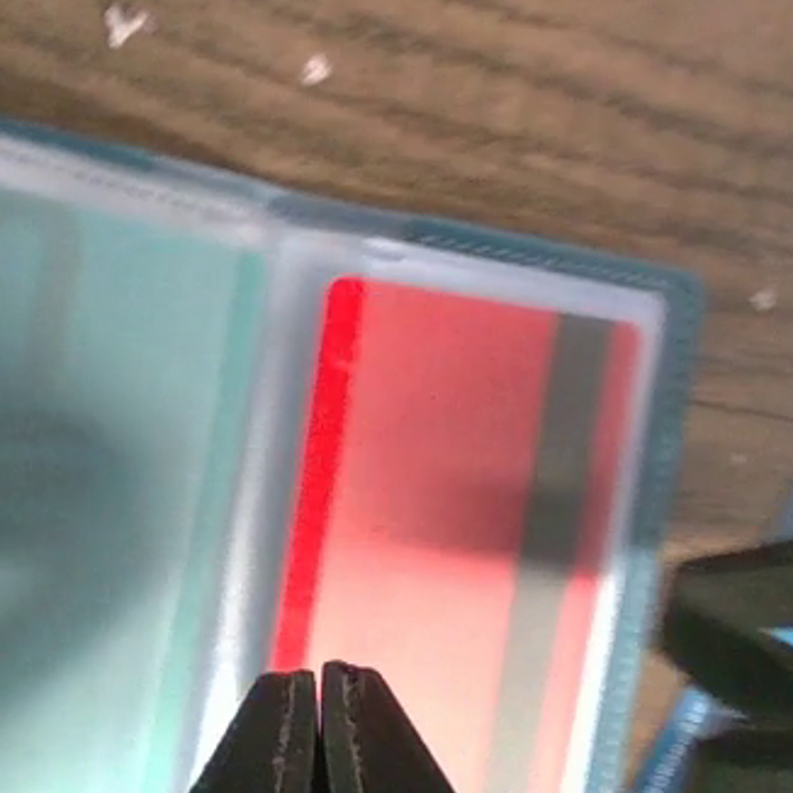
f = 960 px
Distance, please: fingertips to the red credit card at <468, 431>. [centimeters]
=> 5.2 centimeters.
